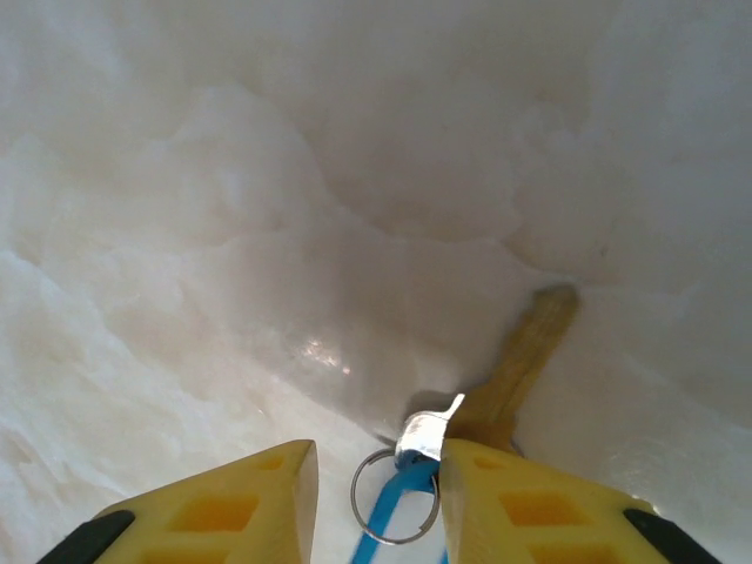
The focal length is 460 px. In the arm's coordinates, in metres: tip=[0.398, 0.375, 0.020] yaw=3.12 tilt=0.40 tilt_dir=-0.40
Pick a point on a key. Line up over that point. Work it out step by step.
Key: at (394, 523)
Where the gripper would land: (392, 439)
Gap right in the image ≈ 0.001 m
Gap up in the image ≈ -0.024 m
Image right, in the arm's axes = (cos(yaw), sin(yaw)) = (cos(3.12), sin(3.12)) = (-1.000, 0.022)
Image up, in the arm's axes = (-sin(yaw), cos(yaw)) = (-0.022, -1.000)
Move = gap right × image right + gap up × image up = 0.001 × (-1.000, 0.022) + (-0.024) × (-0.022, -1.000) = (0.000, 0.024) m
Goal = tip + move = (0.398, 0.375) + (0.000, 0.024) = (0.398, 0.399) m
Distance to move = √(0.000² + 0.024²) = 0.024 m
Already lined up (within 0.02 m)? 0.024 ≥ 0.02, so no
